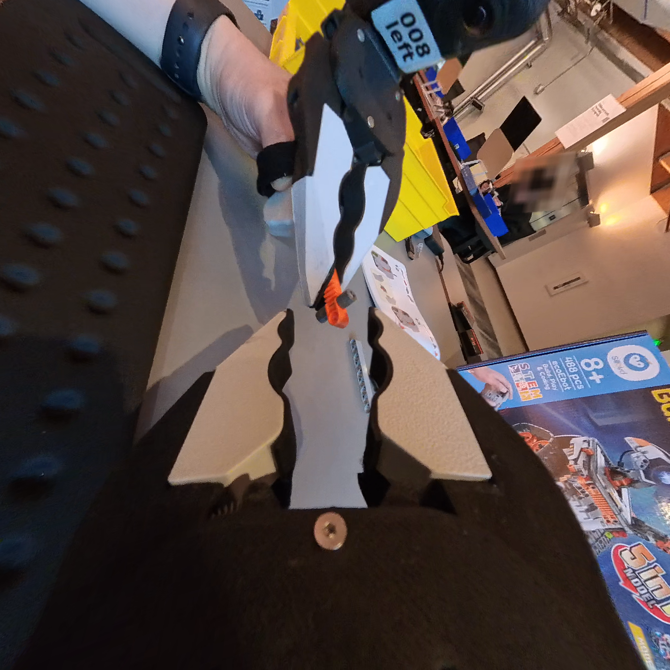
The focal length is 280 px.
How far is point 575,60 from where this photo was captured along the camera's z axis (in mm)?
4856

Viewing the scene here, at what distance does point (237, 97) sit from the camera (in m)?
0.183

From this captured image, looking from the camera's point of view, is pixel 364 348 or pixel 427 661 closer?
pixel 427 661

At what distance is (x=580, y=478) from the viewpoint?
308 millimetres

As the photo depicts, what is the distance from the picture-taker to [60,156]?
0.126 m

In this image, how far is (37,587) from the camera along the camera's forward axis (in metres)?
0.080

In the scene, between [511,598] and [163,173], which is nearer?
[511,598]

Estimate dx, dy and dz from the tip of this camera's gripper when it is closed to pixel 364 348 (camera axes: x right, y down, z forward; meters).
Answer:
(0.032, 0.027, 0.137)

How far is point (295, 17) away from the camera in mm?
364

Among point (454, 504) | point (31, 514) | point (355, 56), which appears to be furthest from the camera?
point (355, 56)

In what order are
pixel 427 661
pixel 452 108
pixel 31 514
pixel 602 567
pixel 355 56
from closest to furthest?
pixel 427 661 < pixel 31 514 < pixel 355 56 < pixel 602 567 < pixel 452 108

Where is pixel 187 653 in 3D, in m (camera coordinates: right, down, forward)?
(-0.020, 0.043, 0.038)

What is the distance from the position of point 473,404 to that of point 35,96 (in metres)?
0.223

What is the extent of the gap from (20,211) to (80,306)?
0.042 meters

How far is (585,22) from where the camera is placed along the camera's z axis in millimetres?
4505

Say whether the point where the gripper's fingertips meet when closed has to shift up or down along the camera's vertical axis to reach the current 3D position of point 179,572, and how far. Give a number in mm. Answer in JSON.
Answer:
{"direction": "down", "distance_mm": 51}

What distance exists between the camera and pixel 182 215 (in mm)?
169

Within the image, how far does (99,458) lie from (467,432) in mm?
123

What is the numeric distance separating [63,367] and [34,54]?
156 mm

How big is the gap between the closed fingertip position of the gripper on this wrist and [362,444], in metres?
0.135

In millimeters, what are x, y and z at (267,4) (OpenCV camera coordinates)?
(-248, -1217, 1034)

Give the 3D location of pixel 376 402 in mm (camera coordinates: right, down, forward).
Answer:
(12, 19, 81)

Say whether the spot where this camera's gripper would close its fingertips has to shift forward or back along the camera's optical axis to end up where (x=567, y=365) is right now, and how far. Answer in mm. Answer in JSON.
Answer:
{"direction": "forward", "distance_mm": 198}

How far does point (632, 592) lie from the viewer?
0.267 m

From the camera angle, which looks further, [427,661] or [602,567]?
[602,567]

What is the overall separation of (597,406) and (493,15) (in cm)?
38.2

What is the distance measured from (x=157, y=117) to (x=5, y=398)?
179 mm
